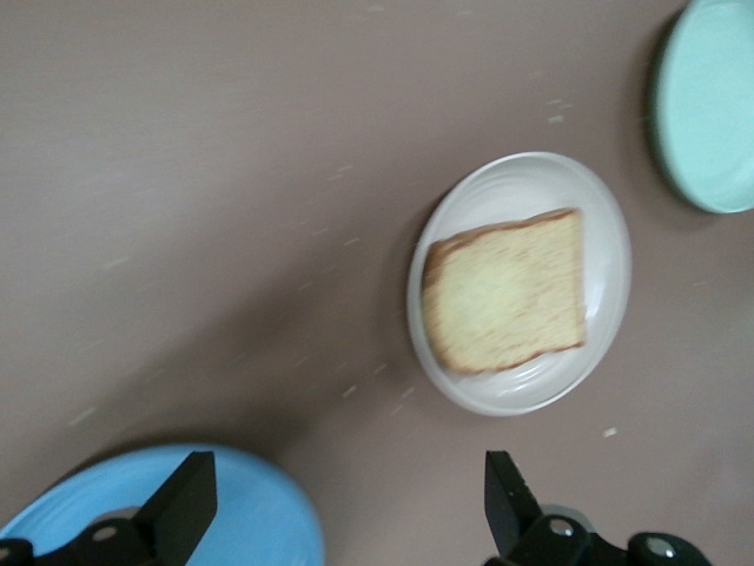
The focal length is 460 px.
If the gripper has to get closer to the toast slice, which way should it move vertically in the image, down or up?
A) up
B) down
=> A) up
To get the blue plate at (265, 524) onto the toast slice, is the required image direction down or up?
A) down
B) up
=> B) up
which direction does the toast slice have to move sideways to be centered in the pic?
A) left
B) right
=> A) left
